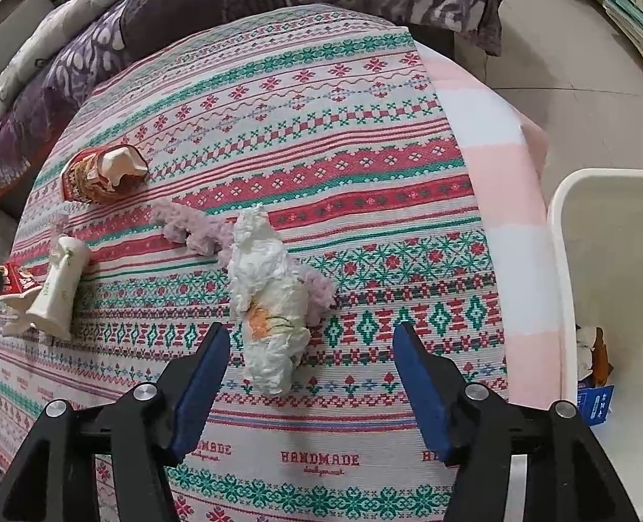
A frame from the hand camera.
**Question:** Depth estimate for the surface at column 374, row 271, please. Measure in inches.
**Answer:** About 6.4 in.

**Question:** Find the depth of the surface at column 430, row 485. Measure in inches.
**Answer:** Depth: 4.7 in.

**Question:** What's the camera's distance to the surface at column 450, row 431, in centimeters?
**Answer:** It's roughly 6.1 cm from the lens.

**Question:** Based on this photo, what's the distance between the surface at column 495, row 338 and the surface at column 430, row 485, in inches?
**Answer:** Looks like 3.0 in.

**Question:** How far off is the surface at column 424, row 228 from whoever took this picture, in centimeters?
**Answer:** Somewhere near 16.2 cm.

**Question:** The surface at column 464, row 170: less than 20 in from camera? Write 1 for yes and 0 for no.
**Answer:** 1

